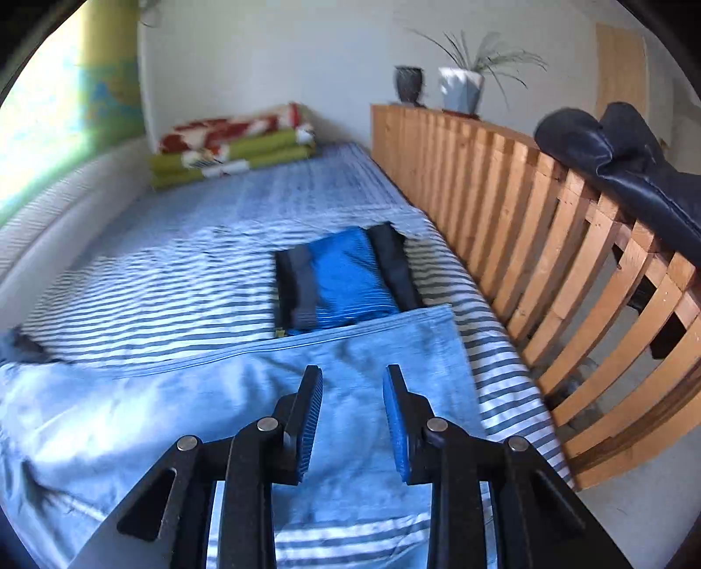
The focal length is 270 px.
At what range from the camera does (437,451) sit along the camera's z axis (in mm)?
69

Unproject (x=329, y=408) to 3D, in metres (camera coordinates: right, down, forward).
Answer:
(-0.023, 0.119, 0.296)

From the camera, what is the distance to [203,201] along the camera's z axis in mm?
896

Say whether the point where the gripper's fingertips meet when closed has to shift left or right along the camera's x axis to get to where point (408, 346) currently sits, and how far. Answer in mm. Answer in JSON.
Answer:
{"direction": "right", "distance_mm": 70}

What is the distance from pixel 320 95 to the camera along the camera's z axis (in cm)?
131.6

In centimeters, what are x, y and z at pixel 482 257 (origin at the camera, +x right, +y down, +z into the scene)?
(23.3, -8.1, 43.4)

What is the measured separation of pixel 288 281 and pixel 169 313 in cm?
24.1

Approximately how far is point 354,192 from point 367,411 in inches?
27.51

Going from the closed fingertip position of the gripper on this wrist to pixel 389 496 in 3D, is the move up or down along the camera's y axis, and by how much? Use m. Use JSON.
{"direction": "down", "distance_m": 0.155}

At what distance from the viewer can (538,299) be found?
30.0cm

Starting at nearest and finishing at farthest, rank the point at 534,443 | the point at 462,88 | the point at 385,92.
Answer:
1. the point at 534,443
2. the point at 462,88
3. the point at 385,92

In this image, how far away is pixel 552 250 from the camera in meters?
0.263

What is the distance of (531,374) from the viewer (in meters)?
0.323

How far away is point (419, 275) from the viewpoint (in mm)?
459

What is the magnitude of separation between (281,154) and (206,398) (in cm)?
122.0

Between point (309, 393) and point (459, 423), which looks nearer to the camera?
point (309, 393)

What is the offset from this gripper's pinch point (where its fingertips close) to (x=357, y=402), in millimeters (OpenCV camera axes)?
(8, 76, 171)

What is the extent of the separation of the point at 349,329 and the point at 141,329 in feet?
1.277

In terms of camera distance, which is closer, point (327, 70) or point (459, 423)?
point (459, 423)

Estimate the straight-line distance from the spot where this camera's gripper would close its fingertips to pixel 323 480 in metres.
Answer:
0.180

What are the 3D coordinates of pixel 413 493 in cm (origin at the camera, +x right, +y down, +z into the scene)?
(6.4, 19.0, 22.0)

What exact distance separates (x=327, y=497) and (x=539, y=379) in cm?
31.0

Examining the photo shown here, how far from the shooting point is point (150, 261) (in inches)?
22.31

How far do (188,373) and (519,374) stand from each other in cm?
42.8

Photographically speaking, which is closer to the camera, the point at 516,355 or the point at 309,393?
the point at 309,393

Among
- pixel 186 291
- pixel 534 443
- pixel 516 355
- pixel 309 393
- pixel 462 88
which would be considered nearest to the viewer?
pixel 309 393

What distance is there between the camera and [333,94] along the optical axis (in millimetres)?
1322
